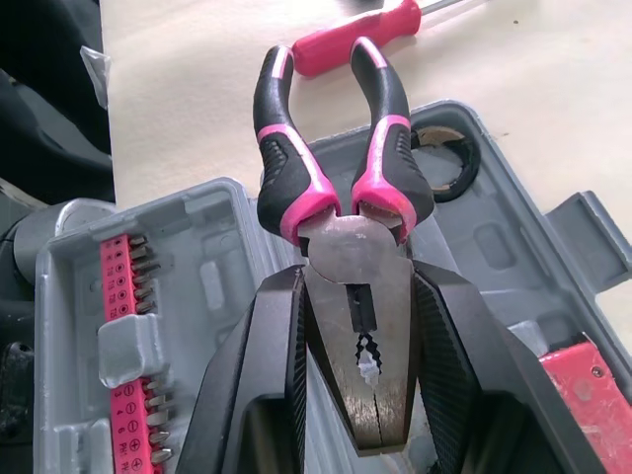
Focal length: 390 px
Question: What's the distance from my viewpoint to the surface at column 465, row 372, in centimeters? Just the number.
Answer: 6.0

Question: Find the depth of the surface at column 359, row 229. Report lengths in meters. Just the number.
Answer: 0.090

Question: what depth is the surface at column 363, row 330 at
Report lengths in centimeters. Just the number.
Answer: 8.2

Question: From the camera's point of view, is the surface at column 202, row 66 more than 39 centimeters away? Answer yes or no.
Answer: no

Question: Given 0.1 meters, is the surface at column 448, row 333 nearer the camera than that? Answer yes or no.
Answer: yes

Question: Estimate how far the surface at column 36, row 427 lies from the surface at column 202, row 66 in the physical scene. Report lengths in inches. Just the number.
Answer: 9.3

